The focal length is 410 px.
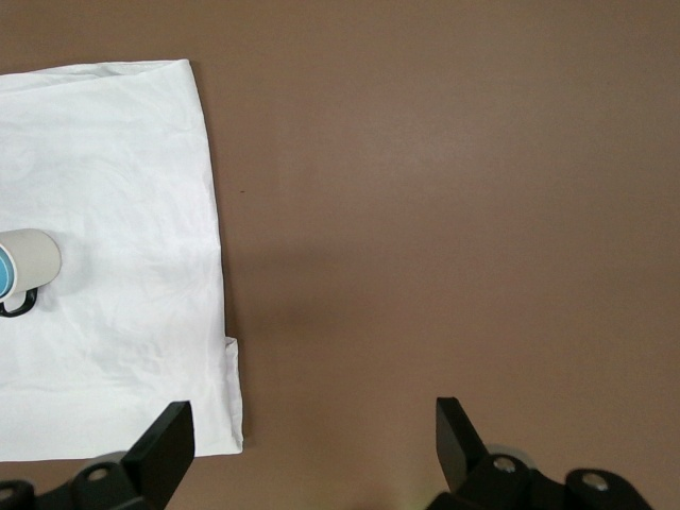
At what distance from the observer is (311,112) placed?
1.931 ft

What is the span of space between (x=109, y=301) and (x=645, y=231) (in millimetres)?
810

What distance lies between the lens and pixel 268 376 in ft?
2.147

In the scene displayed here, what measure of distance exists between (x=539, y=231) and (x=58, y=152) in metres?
0.716

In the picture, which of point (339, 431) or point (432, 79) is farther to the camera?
point (339, 431)

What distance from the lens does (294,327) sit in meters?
0.640

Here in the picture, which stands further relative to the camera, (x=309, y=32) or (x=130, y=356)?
(x=130, y=356)

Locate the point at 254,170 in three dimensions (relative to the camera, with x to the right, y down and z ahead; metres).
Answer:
(-0.130, -0.127, 0.605)

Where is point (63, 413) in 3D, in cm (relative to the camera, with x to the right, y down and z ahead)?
(-44.3, 25.0, 64.6)

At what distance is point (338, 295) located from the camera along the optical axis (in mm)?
629

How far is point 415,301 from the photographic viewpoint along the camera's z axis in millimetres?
626

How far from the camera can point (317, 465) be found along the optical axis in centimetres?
67.6

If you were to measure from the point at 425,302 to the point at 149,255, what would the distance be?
424 millimetres

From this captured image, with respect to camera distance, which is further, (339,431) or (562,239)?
(339,431)

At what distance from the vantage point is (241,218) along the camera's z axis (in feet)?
2.025

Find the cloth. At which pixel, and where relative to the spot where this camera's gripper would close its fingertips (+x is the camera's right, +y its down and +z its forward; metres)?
(106, 213), offset (-0.343, -0.125, 0.448)

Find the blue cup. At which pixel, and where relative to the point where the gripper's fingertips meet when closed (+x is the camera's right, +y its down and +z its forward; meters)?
(3, 274), offset (-0.428, -0.036, 0.363)

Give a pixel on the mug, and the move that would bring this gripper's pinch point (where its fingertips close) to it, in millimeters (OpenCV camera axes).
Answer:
(30, 258), offset (-424, -57, 403)

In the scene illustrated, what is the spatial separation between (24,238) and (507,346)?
0.724 metres

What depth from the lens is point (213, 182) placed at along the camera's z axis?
1.990ft
